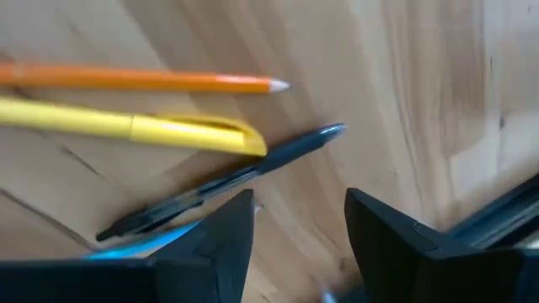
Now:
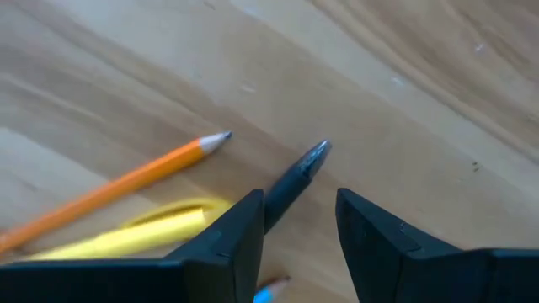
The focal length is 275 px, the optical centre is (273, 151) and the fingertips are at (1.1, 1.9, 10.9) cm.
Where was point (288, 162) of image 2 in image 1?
[310, 124]
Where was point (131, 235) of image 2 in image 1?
[170, 129]
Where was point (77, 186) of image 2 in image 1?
[134, 60]
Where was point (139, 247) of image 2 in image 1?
[175, 142]
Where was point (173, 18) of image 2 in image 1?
out of view
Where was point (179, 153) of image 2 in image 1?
[248, 80]
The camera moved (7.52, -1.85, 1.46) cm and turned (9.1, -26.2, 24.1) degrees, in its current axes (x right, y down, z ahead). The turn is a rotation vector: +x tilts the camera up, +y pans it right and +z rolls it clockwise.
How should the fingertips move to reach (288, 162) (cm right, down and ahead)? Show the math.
Match in image 1: (310, 124)
Lens distortion: small
With the camera's turn undone = (310, 124) rotated by (-9.1, 26.2, -24.1) degrees = (444, 122)
Disparity in x = 444 - 288 = 156 px
Pixels from centre = 444 - 273 = 171 px
Depth = (focal length × move right - pixels from centre × move ahead) / disparity = (275 × 7.52 - 171 × 1.46) / 156 = (2068 - 249.66) / 156 = 1818.34 / 156 = 11.7 cm
Right of the camera = (x - centre x) × depth / focal length = (288 - 273) × 11.7 / 275 = 0.6 cm
Down from the camera = (y - centre y) × depth / focal length = (162 - 151) × 11.7 / 275 = 0.5 cm
Offset = (right, down, depth) - fingertips = (0.6, 0.5, 11.7) - (1.1, 1.9, 10.9) = (-0.5, -1.4, 0.8) cm
Is that point where the fingertips would close? maybe
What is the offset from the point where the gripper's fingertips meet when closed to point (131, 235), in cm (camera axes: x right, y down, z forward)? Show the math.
Match in image 1: (170, 129)
Lens distortion: small
With the camera's turn undone = (170, 129) rotated by (-9.1, 26.2, -24.1) degrees = (306, 188)
Disparity in x = 306 - 131 = 175 px
Pixels from centre = 306 - 273 = 33 px
Depth = (focal length × move right - pixels from centre × move ahead) / disparity = (275 × 7.52 - 33 × 1.46) / 175 = (2068 - 48.18) / 175 = 2019.82 / 175 = 11.5 cm
Right of the camera = (x - centre x) × depth / focal length = (131 - 273) × 11.5 / 275 = -5.9 cm
Down from the camera = (y - centre y) × depth / focal length = (235 - 151) × 11.5 / 275 = 3.5 cm
Offset = (right, down, depth) - fingertips = (-5.9, 3.5, 11.5) - (1.1, 1.9, 10.9) = (-7.0, 1.6, 0.6) cm
Is that point where the fingertips would close? no
